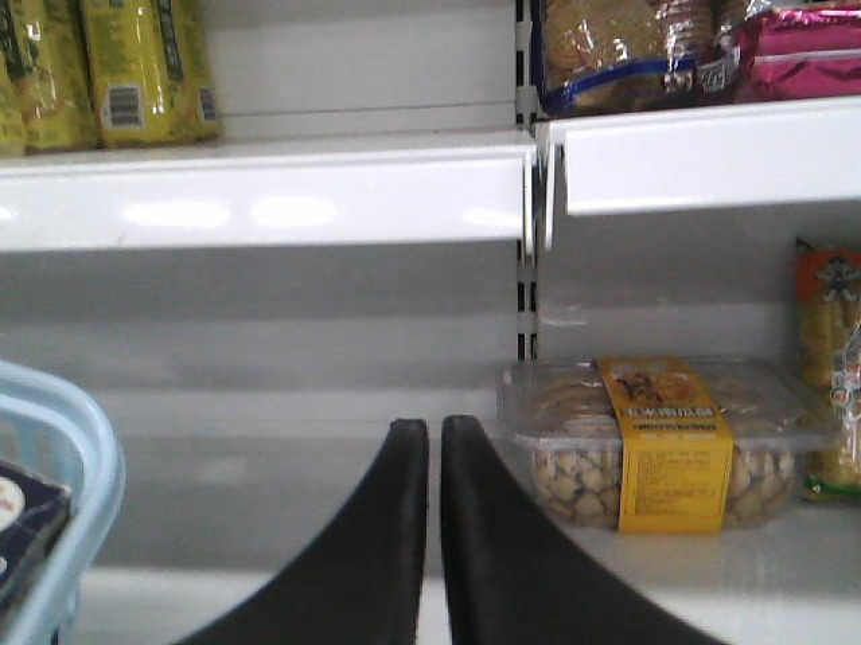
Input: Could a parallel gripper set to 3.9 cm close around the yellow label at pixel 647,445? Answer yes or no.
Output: no
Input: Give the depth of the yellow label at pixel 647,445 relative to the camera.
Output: approximately 45.4 cm
